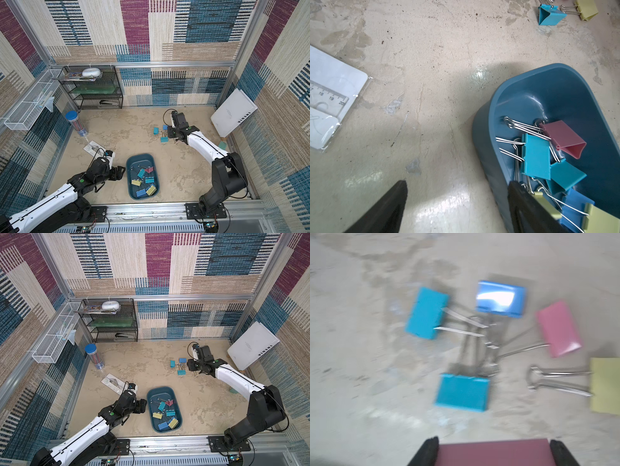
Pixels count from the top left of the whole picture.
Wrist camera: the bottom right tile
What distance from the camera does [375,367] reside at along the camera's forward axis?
0.271 m

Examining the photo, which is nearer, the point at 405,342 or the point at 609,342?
the point at 609,342

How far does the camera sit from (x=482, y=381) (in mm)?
226

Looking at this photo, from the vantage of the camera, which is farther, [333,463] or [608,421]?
[333,463]

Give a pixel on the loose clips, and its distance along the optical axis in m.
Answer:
[463,393], 0.223 m

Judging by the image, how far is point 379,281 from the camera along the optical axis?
29.0 cm

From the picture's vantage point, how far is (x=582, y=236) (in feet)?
0.790

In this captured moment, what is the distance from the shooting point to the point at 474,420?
0.236 m

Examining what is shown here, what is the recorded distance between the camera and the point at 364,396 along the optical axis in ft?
0.876

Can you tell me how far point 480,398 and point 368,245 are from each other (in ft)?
0.805

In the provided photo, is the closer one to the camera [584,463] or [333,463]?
[584,463]

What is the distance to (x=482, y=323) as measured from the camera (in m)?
0.252

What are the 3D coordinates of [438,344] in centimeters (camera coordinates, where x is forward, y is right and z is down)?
(25.9, -3.0, -0.7)

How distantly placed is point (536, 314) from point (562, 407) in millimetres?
100

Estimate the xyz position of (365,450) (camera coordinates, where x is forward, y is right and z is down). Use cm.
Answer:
(25.6, -10.5, 10.0)

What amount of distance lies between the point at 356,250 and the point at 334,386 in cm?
16.9

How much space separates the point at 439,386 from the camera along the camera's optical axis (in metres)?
0.250

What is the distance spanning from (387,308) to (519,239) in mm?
185
